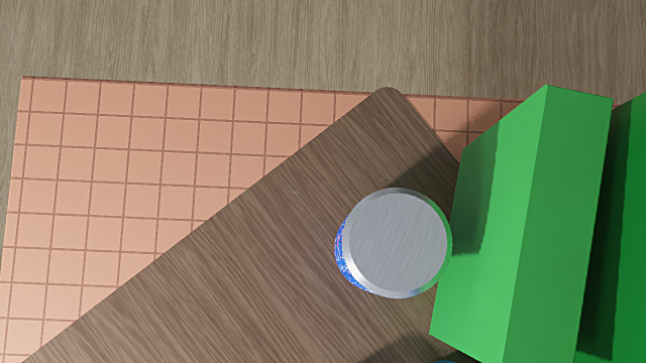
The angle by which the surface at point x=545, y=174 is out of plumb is 90 degrees.
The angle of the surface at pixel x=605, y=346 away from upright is 0 degrees.
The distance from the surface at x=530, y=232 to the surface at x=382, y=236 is 9.2cm.
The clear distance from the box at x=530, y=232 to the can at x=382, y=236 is 1.8cm.
